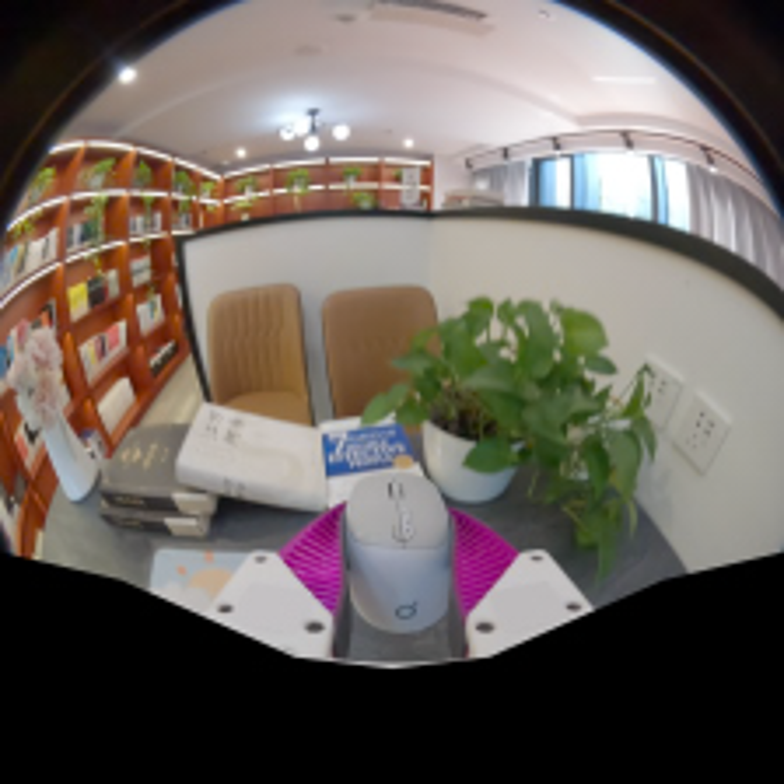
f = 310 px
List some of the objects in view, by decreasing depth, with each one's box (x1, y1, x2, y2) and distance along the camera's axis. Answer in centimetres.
1. potted green plant: [350, 192, 374, 210], 368.2 cm
2. potted green plant: [343, 164, 360, 189], 343.6 cm
3. potted green plant: [287, 168, 312, 210], 333.8 cm
4. gray curtain: [472, 161, 528, 206], 282.5 cm
5. brown chair: [206, 284, 312, 424], 112.5 cm
6. brown chair: [322, 287, 438, 416], 96.7 cm
7. blue book: [322, 424, 416, 480], 46.6 cm
8. white flower vase: [424, 420, 518, 504], 36.2 cm
9. white book: [175, 402, 326, 511], 36.1 cm
10. potted green plant: [364, 298, 654, 574], 21.1 cm

